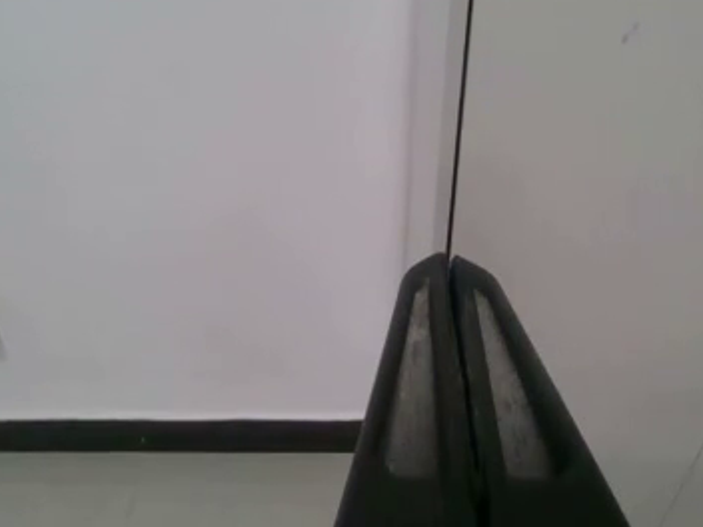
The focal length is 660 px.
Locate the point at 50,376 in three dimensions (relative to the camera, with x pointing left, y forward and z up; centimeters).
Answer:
(43.5, 94.7, -16.4)

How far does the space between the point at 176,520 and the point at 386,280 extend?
1.586 feet

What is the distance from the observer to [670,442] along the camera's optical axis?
1.938 ft

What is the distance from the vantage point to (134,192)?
0.776 m

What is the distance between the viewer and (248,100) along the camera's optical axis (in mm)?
713

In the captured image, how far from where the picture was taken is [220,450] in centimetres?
101.2

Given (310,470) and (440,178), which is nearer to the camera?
(440,178)

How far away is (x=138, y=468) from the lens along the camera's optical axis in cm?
99.9

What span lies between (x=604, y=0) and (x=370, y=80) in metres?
0.362

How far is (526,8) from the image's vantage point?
1.171 ft

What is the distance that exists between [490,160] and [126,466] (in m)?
0.830

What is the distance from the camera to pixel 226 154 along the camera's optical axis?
74.6cm

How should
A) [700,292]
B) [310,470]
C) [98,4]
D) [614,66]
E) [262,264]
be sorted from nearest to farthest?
1. [614,66]
2. [700,292]
3. [98,4]
4. [262,264]
5. [310,470]

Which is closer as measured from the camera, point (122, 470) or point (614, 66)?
point (614, 66)

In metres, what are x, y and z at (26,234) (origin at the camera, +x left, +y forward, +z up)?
(0.395, 0.810, 0.034)

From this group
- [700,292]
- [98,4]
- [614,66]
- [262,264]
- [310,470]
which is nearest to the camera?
[614,66]

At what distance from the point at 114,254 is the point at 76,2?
294 millimetres

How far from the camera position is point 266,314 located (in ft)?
2.872

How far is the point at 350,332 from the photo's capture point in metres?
0.892

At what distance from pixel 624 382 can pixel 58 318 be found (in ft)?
2.361

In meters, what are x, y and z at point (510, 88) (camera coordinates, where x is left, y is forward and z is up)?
(-0.094, 0.383, 0.104)

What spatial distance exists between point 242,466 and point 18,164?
53.1cm
